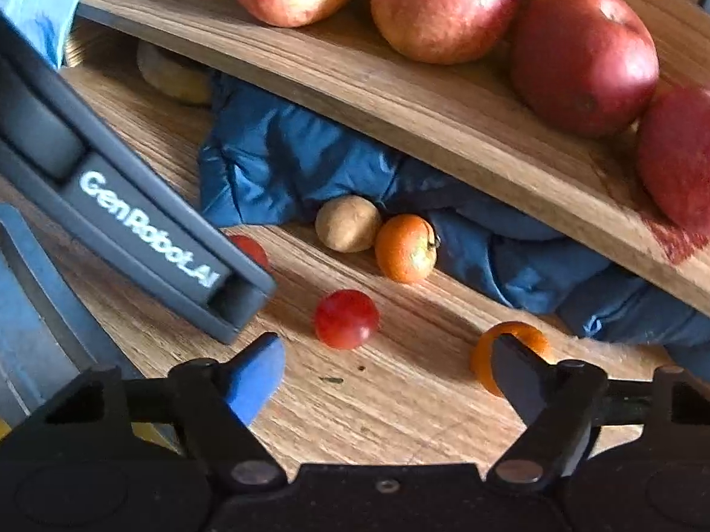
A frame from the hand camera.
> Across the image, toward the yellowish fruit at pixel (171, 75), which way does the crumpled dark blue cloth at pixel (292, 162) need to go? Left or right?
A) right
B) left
B) left
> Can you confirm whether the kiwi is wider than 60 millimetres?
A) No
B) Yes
A) No
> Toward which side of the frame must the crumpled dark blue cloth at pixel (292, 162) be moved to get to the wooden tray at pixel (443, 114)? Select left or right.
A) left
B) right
B) right
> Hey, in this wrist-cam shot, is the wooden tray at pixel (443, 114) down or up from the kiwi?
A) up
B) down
A) up
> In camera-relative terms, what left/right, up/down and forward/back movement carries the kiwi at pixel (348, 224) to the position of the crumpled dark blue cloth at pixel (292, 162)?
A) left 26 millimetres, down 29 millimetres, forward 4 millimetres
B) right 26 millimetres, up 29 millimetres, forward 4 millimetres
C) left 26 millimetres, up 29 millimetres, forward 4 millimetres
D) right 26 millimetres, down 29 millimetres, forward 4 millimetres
C) left 26 millimetres, up 29 millimetres, forward 4 millimetres
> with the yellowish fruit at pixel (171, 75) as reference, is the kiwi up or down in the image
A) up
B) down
B) down
